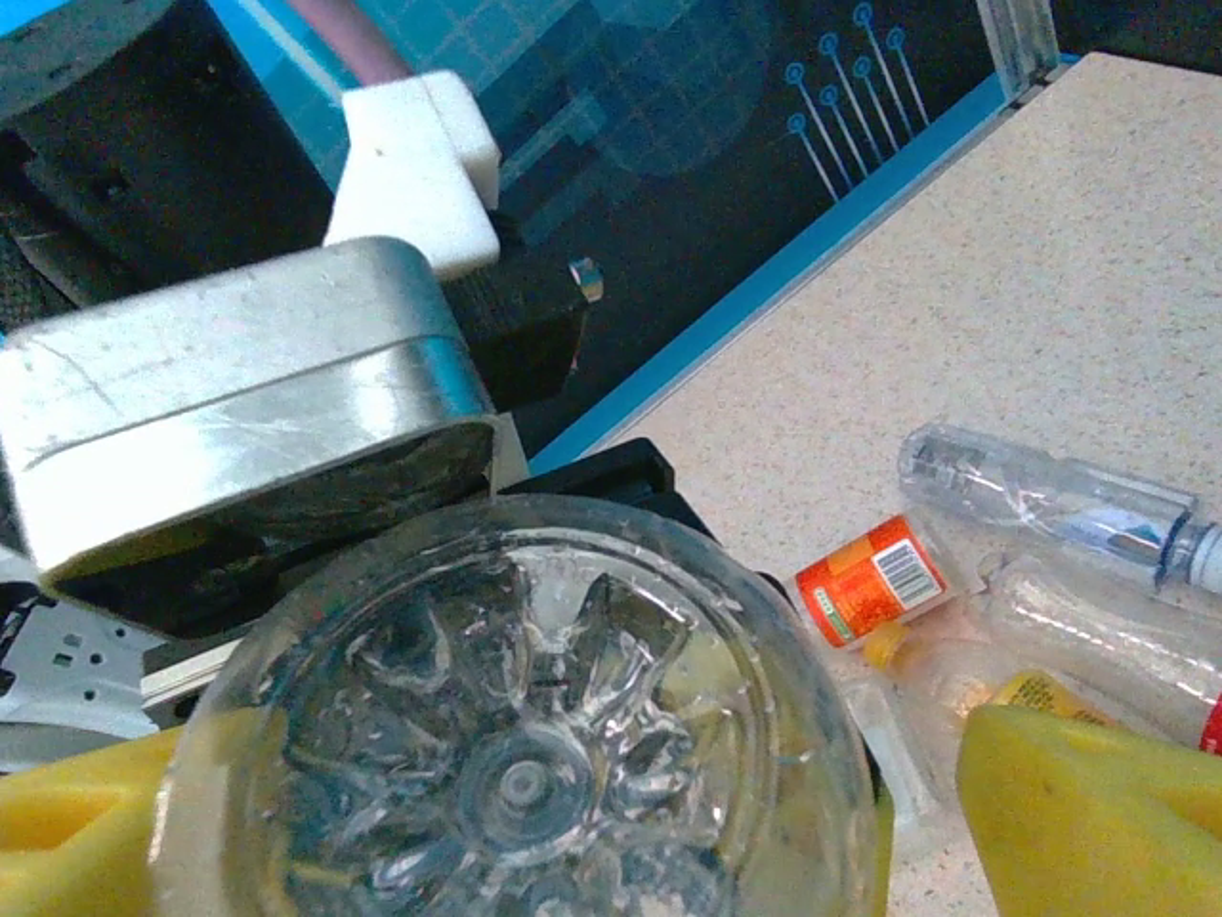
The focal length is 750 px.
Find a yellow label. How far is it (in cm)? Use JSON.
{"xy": [1033, 688], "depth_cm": 35.6}
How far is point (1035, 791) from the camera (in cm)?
7.8
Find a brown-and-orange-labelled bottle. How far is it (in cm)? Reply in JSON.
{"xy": [892, 574], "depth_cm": 43.0}
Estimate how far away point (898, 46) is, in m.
0.67
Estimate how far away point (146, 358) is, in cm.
6.6
